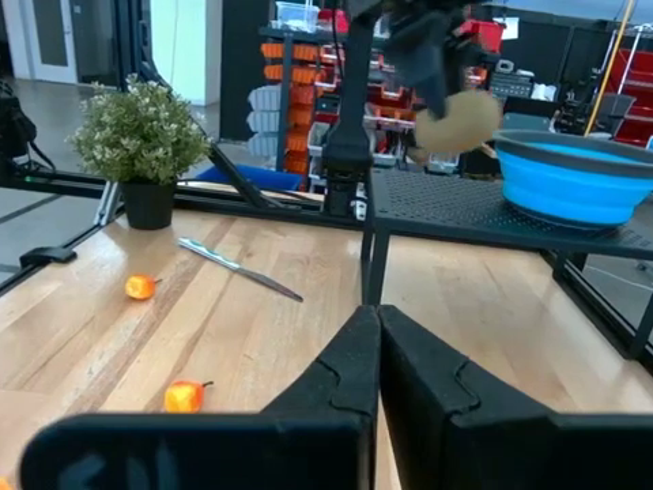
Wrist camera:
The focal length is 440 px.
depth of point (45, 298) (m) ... 0.486
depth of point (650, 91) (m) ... 4.171
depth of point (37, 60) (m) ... 5.289
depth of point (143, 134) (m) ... 0.600
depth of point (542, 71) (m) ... 4.307
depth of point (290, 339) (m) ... 0.465
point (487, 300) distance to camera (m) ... 0.592
